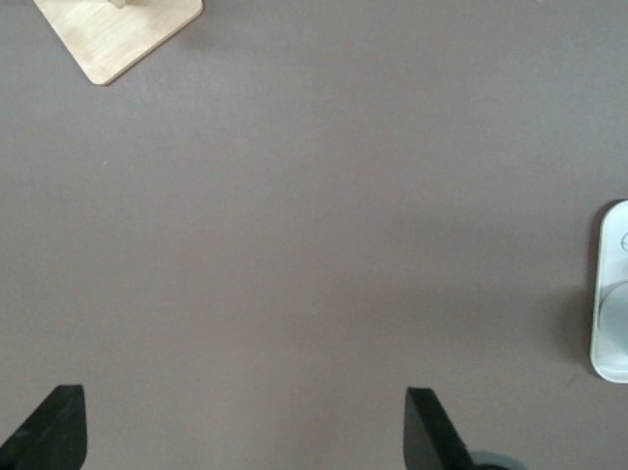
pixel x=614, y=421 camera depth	69 centimetres
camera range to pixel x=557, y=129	63 centimetres
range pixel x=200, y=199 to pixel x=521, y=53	40 centimetres
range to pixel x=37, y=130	62 centimetres
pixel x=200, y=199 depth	64 centimetres
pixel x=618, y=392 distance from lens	69 centimetres
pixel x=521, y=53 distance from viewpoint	62 centimetres
